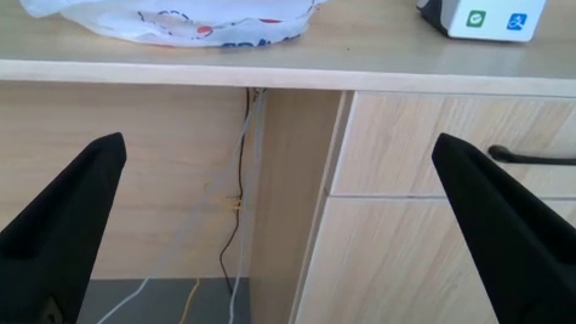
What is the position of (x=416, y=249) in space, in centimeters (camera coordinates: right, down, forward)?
(17.8, 12.3, 57.2)

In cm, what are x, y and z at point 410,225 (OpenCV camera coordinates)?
(15.9, 8.4, 53.6)

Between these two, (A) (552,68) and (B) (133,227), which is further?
(B) (133,227)

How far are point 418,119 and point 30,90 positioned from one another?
2.653 ft

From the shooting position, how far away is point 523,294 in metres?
0.093

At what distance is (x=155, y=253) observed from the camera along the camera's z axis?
3.835 ft

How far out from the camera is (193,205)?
3.474 ft

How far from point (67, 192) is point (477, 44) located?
18.49 inches

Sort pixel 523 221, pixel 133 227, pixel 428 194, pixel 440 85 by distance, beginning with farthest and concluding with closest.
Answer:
1. pixel 133 227
2. pixel 428 194
3. pixel 440 85
4. pixel 523 221

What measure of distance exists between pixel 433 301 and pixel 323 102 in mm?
393

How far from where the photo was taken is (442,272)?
608 mm

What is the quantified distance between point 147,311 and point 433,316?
82.4 centimetres

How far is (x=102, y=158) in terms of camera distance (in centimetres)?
11.0

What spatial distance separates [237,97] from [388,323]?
0.534 m

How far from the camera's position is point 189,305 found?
1160 mm

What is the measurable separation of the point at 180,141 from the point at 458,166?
0.862 m

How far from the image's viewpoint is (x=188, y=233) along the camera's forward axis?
1126 millimetres

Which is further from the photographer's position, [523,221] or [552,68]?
[552,68]

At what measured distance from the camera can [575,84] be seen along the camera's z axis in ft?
1.368

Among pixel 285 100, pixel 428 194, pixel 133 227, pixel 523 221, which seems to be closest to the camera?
pixel 523 221

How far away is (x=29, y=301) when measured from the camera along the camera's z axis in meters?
0.069

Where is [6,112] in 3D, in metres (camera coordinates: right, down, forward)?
(-0.636, -0.112, 0.834)
